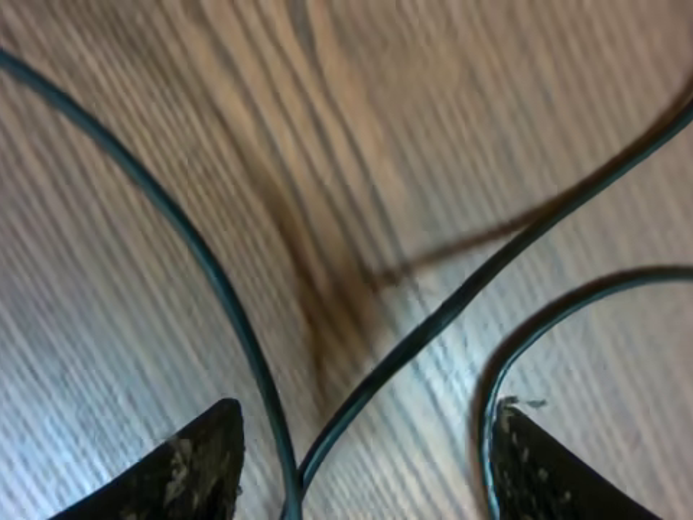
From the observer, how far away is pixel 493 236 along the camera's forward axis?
0.141 metres

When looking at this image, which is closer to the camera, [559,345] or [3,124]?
[3,124]

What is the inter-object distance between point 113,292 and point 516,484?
0.110 meters

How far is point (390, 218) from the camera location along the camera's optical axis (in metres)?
0.137

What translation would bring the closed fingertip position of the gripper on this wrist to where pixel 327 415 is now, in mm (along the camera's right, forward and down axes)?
(-10, 45, 12)

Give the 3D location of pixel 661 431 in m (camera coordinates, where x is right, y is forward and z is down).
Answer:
(0.108, 0.153, 0.059)

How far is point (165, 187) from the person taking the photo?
0.129 m

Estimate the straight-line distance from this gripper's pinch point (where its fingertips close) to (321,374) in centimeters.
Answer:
4.5

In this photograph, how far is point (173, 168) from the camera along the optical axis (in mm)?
129

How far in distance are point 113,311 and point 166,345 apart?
1.7cm

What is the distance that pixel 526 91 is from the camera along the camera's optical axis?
0.138m

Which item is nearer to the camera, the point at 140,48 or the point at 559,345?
the point at 140,48

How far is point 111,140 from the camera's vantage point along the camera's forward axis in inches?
4.98

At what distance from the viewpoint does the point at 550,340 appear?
146 mm

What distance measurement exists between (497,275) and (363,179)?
1.98 inches

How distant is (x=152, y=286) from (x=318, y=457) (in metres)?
0.068

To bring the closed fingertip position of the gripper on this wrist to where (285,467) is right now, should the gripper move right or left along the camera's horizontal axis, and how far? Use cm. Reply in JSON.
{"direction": "left", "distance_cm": 2.3}

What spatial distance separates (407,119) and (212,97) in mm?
54

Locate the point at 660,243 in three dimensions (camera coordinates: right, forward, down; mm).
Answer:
(103, 147, -5)

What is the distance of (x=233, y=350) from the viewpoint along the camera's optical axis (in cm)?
13.5

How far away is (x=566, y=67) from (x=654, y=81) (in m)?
0.031

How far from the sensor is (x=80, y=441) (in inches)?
5.22

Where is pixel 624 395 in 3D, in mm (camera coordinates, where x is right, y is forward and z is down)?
(93, 151, 45)

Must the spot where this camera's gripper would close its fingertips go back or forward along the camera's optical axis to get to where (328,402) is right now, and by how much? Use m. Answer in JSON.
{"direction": "forward", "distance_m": 0.044}
